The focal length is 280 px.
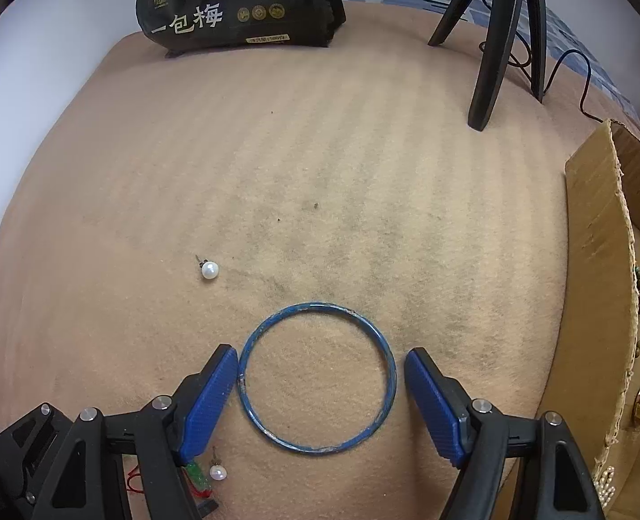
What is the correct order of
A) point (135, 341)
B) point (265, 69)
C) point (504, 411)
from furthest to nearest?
point (265, 69)
point (135, 341)
point (504, 411)

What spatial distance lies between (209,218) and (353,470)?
14.8cm

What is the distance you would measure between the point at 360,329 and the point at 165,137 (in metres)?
0.20

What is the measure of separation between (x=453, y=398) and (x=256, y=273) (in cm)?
10.1

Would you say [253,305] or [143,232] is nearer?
[253,305]

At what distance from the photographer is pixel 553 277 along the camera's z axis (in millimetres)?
112

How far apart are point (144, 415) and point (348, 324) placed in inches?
3.52

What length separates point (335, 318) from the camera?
119mm

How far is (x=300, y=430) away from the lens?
10.4 cm

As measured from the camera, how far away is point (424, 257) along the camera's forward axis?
0.409 ft

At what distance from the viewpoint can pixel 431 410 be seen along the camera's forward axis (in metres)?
0.08

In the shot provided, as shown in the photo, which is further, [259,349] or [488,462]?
[259,349]

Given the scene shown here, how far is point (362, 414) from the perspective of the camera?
10.4 cm

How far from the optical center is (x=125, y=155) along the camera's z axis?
0.590 ft

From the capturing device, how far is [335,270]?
0.13 m

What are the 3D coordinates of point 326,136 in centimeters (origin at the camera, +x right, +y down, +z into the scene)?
(0.4, -7.5, 15.6)

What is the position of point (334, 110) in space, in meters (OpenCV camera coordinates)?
(0.010, -0.100, 0.164)

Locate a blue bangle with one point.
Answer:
(316, 379)
